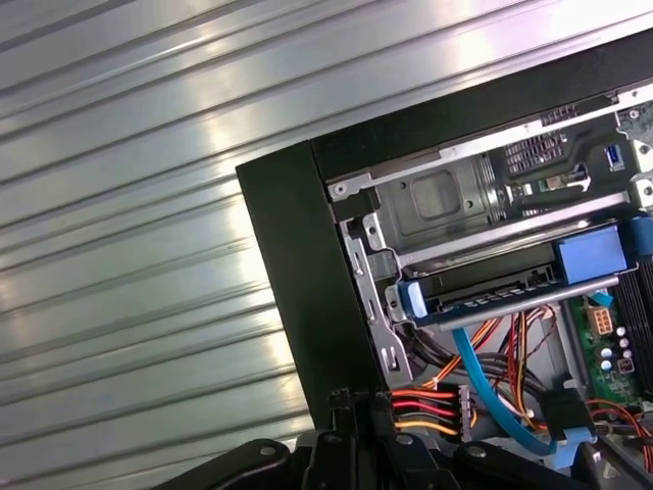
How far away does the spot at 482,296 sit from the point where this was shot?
Around 19.4 centimetres.

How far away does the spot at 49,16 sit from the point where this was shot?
Around 36.3 centimetres.

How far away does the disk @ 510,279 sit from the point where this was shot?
Around 19.1 centimetres.

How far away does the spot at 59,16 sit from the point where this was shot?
Around 36.2 centimetres.

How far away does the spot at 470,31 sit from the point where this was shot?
Around 33.3 centimetres.

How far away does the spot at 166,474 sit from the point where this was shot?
Around 38.3 centimetres.

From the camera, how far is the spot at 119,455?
38.6 centimetres, roughly.

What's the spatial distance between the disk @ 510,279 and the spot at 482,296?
1.6 centimetres

